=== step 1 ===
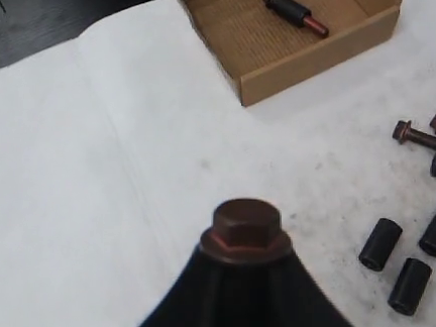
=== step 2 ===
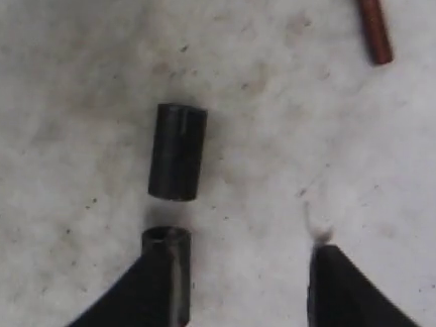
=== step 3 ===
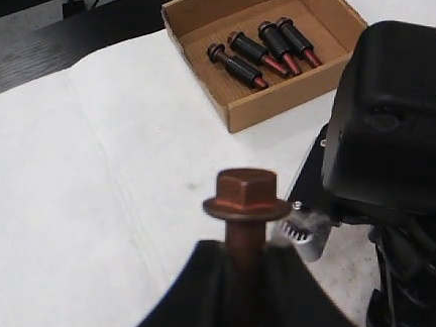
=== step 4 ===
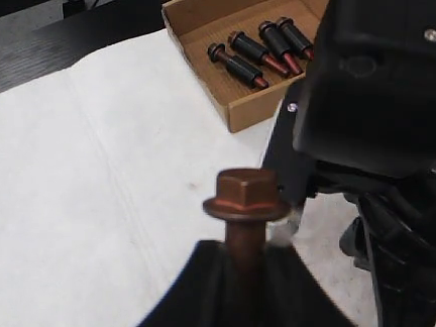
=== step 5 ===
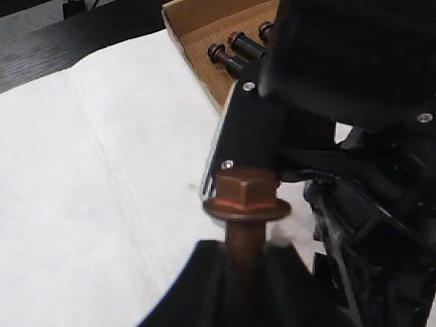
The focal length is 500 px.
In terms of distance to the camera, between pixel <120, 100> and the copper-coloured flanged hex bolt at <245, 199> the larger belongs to pixel <120, 100>.
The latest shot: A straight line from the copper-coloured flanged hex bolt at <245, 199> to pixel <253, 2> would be 18.1 inches long.
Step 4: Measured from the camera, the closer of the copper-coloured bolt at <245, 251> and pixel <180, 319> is pixel <180, 319>.
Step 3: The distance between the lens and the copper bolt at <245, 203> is 4.2 inches.
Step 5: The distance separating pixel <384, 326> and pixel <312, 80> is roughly 4.3 inches.
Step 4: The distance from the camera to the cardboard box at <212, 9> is 20.3 inches.
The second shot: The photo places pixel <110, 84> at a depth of 6.8 inches.
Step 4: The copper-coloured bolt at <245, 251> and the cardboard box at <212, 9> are 17.6 inches apart.
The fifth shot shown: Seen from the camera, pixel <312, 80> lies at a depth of 6.3 inches.
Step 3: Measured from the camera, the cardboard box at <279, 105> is 17.3 inches away.
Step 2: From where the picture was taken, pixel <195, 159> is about 6.7 inches away.
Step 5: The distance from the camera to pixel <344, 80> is 6.2 inches.
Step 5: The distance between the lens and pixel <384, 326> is 8.1 inches.
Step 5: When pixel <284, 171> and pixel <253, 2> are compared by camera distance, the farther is pixel <253, 2>.
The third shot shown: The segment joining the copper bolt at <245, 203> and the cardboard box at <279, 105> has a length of 13.5 inches.
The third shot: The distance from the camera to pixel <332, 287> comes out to 14.3 inches.
